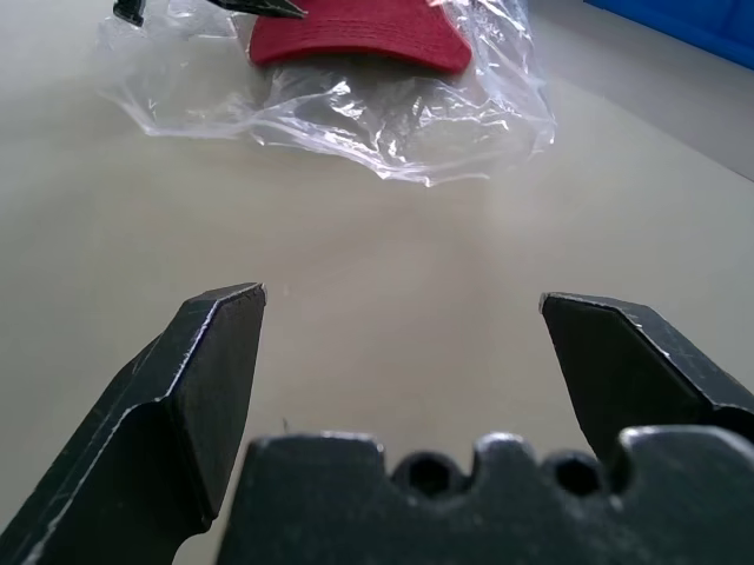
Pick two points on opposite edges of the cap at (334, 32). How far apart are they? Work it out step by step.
Real span ≈ 12.6 cm
Opposite edges: (253, 29), (463, 38)
Apparent span = sqrt((463 - 253)^2 + (38 - 29)^2) = 210 px
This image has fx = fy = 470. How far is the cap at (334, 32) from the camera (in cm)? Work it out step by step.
Depth = focal length * real span / apparent span = 470 * 12.6 / 210 = 28.2 cm
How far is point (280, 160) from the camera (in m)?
0.230
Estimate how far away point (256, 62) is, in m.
0.275
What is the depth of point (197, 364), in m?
0.065
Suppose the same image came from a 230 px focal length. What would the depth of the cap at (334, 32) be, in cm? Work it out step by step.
Depth = focal length * real span / apparent span = 230 * 12.6 / 210 = 13.8 cm
